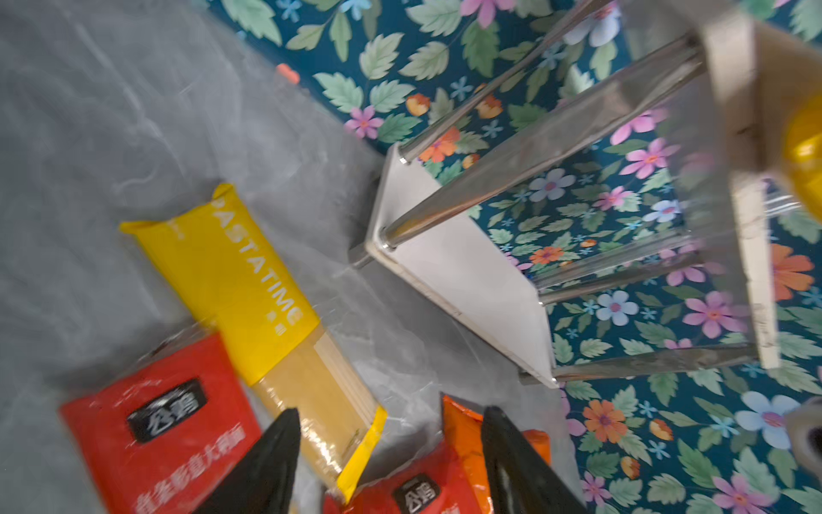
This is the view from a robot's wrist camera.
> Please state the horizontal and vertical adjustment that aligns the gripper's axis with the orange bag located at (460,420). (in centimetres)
Right 8.6 centimetres and down 26.9 centimetres.
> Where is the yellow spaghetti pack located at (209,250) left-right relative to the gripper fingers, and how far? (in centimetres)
Left 15.5 centimetres.
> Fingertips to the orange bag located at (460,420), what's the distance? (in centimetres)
34.1 centimetres.
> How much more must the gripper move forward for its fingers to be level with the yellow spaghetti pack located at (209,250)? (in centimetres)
15.2 centimetres.
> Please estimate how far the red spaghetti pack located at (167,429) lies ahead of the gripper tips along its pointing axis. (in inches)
2.2 inches.
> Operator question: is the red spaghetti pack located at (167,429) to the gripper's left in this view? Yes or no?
Yes.
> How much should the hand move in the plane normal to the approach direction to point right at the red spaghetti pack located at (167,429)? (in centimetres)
Left 14.7 centimetres and down 8.5 centimetres.
